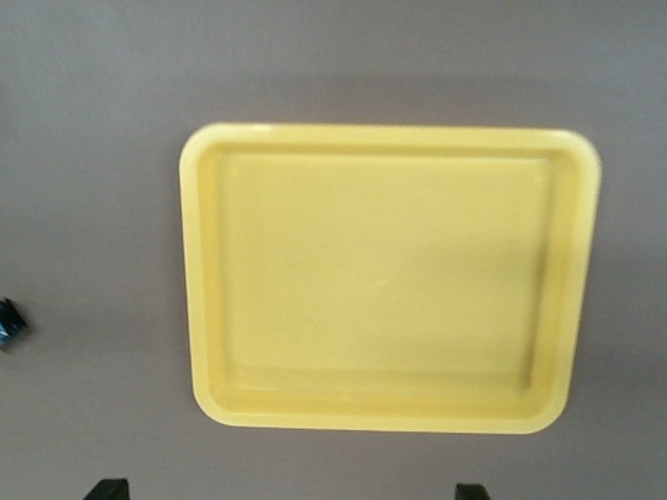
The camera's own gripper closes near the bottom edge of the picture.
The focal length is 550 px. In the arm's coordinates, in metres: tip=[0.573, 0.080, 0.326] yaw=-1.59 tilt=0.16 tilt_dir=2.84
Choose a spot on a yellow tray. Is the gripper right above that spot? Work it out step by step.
Yellow tray: pixel (386, 276)
Where the gripper would land: (334, 262)
Error right in the picture ≈ 0.045 m
Error up in the picture ≈ -0.013 m
Picture right, in the arm's axes = (cos(yaw), sin(yaw)) = (cos(-1.59), sin(-1.59)) = (-0.019, -1.000)
Picture up, in the arm's axes = (-sin(yaw), cos(yaw)) = (1.000, -0.019)
Move = error right × picture right + error up × picture up = 0.045 × (-0.019, -1.000) + (-0.013) × (1.000, -0.019) = (-0.014, -0.045) m
Goal = tip + move = (0.573, 0.080) + (-0.014, -0.045) = (0.559, 0.035) m
Length of the move = √((-0.014)² + (-0.045)²) = 0.047 m
Lined up (within 0.02 m)? 0.047 ≥ 0.02, so no
